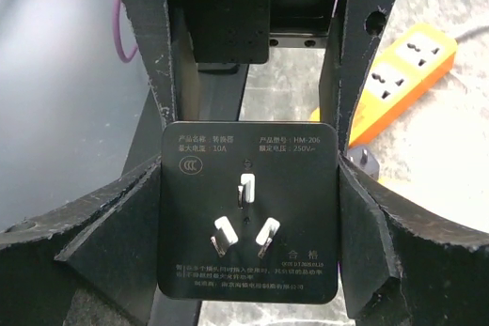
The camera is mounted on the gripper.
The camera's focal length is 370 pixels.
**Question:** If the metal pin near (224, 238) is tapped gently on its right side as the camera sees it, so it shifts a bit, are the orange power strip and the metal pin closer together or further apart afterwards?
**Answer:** further apart

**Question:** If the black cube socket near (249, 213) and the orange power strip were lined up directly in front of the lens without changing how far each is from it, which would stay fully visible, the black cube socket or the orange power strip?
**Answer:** the black cube socket

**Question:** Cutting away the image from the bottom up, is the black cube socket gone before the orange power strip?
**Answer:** yes

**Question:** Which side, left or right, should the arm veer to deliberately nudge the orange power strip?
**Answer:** right

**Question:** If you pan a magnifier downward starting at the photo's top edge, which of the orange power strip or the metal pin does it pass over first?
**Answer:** the orange power strip

